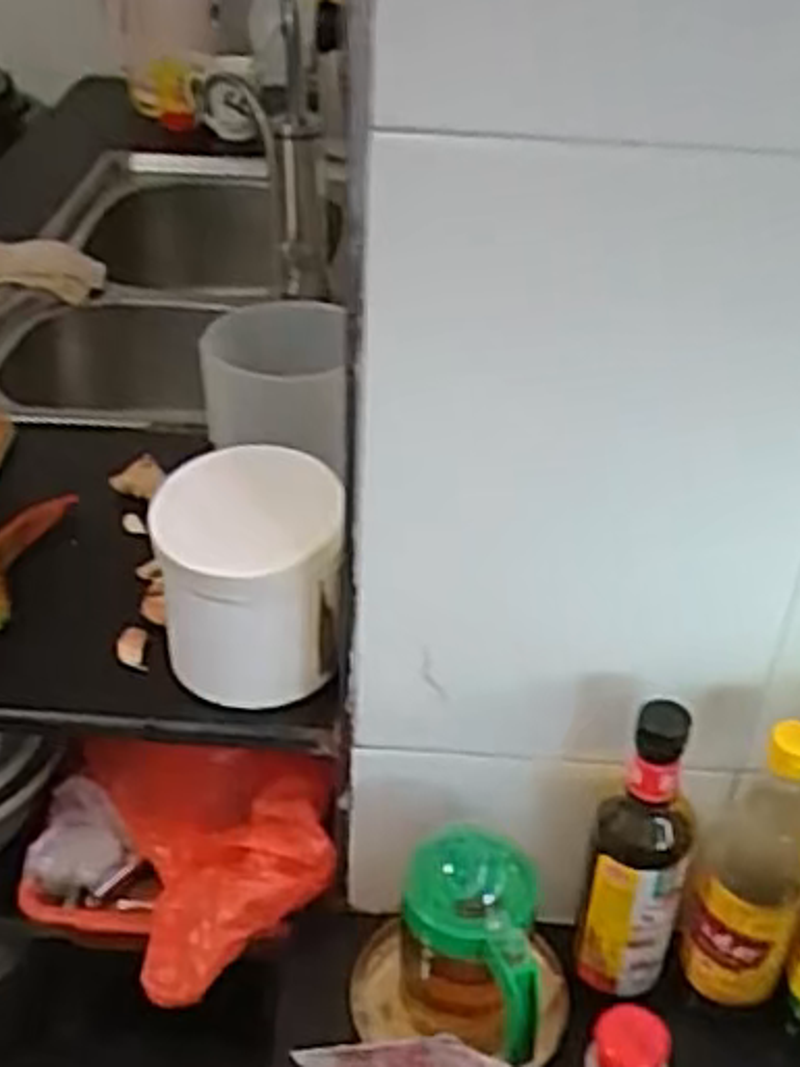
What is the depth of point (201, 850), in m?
0.787
